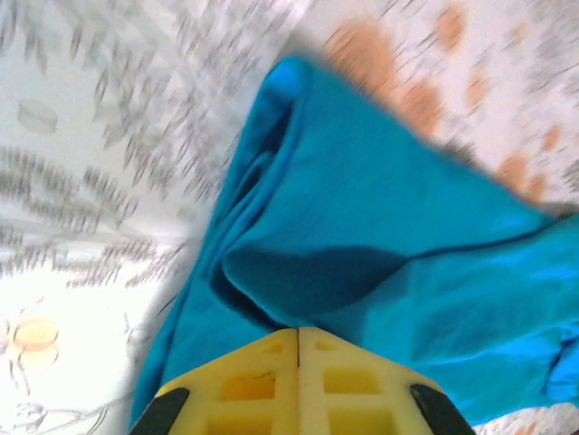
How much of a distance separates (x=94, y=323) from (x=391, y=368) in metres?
0.09

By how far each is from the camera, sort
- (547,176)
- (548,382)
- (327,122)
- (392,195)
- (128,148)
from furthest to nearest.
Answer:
(548,382), (547,176), (392,195), (327,122), (128,148)

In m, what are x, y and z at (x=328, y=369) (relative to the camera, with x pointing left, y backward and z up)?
(-0.007, -0.071, -0.031)

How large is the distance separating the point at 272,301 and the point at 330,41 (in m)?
0.10

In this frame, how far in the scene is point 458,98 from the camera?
17.4 centimetres

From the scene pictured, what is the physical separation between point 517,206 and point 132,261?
0.21 meters

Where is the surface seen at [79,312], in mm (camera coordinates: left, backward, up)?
(65, -106, -29)

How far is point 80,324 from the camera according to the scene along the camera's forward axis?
108 mm

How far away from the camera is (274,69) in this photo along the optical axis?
0.377 ft

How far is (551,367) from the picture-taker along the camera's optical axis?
364 mm

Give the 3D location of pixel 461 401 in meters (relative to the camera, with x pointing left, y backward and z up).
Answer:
(-0.124, -0.255, -0.133)

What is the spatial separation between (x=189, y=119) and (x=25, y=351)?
8.3cm

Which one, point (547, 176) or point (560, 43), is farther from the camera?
point (547, 176)

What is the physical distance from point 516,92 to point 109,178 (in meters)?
0.22

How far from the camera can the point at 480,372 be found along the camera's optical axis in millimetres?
269

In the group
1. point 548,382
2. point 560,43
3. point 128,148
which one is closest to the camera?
point 128,148

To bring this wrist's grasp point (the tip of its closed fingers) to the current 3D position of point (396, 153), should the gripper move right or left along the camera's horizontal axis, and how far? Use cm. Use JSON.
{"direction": "right", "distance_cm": 4.1}

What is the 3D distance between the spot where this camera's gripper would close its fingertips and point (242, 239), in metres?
0.04

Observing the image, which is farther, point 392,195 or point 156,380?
point 392,195

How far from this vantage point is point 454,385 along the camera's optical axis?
9.56 inches

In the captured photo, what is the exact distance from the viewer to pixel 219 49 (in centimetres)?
10.7

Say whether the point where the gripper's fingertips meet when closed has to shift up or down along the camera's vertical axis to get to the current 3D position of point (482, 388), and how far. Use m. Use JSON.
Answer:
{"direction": "down", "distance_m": 0.100}

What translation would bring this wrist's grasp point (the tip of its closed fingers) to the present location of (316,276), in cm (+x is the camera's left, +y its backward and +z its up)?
(-0.8, -5.1, 1.0)

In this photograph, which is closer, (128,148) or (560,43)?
(128,148)

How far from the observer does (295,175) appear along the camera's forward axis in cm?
12.3

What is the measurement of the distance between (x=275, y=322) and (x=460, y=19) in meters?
0.16

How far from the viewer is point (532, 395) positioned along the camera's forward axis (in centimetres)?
35.3
